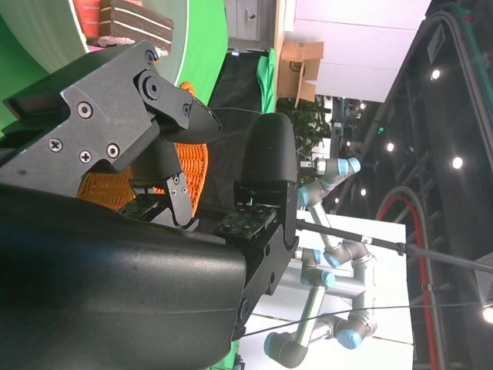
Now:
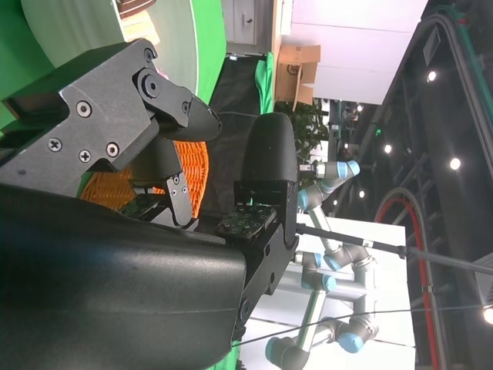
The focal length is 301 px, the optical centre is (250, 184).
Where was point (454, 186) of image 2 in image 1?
[456, 185]
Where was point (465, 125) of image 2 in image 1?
[468, 124]
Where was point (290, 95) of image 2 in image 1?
[292, 91]
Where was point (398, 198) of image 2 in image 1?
[400, 196]
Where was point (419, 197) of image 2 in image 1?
[421, 196]
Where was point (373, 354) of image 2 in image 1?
[372, 350]
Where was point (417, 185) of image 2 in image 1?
[419, 184]
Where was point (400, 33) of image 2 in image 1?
[403, 30]
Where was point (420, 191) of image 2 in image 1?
[421, 190]
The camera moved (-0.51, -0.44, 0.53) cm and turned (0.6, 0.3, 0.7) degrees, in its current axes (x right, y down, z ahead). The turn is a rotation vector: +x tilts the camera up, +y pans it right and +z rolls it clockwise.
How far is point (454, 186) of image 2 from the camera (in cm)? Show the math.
Same point in image 1: (456, 185)
Lens distortion: small
With the camera's turn undone = (456, 185) rotated by (-0.6, -0.3, -0.7) degrees = (454, 186)
Shift in x = 454 - 454 = 0 px, too small to triangulate
Estimated depth ≈ 414.2 cm
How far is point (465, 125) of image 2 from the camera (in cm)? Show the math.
Same point in image 1: (468, 124)
Lens distortion: small
With the camera's turn undone = (468, 124) rotated by (-0.6, -0.3, -0.7) degrees = (464, 125)
Shift in x = 464 - 465 = -1 px, too small to triangulate
Estimated depth ≈ 391.8 cm
